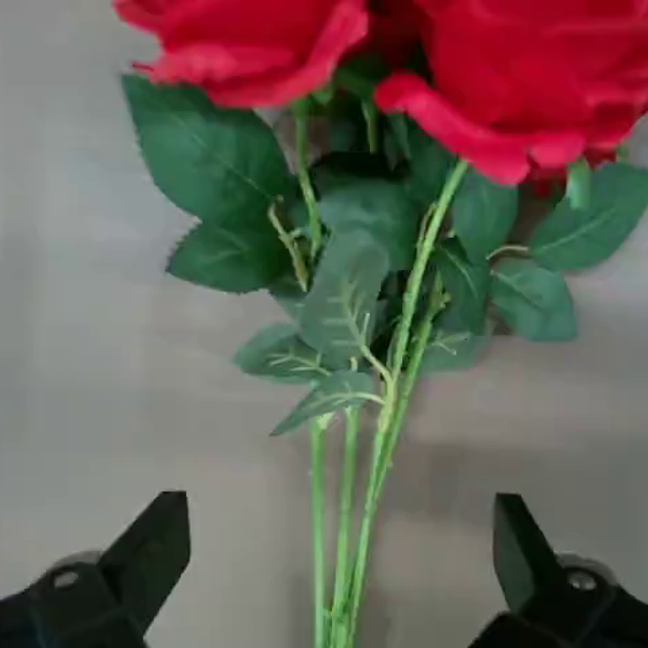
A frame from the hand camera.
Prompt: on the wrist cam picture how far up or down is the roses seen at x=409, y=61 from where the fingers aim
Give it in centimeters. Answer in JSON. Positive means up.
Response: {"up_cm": 13.0}

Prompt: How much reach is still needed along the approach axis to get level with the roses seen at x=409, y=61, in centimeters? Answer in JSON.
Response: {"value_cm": 1.5}

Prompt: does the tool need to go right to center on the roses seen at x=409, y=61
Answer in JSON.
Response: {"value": true}

